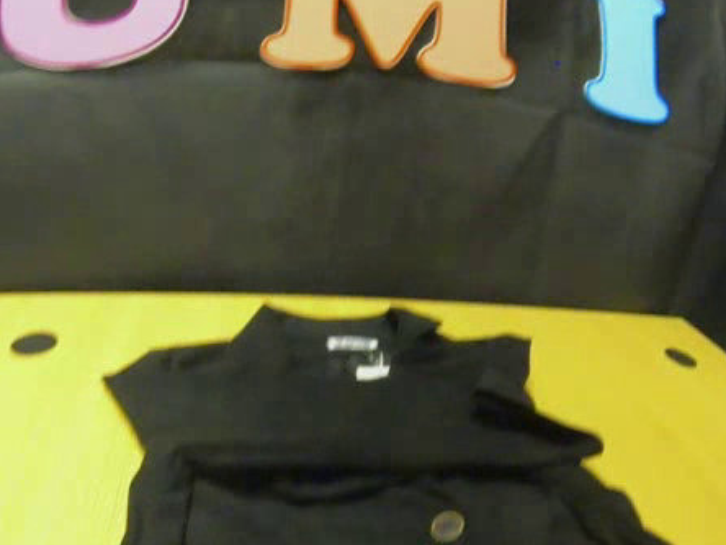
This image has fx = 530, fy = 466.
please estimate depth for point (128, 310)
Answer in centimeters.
The camera is 53.9 cm from point (128, 310).

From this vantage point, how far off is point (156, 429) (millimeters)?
I'd estimate 310 mm.

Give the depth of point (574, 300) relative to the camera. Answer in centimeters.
The camera is 72.4 cm from point (574, 300).

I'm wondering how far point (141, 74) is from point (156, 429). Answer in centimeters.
Straight line: 49.3 cm.

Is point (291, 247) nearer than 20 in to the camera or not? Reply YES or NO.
NO.

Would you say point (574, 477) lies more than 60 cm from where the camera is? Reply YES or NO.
NO.

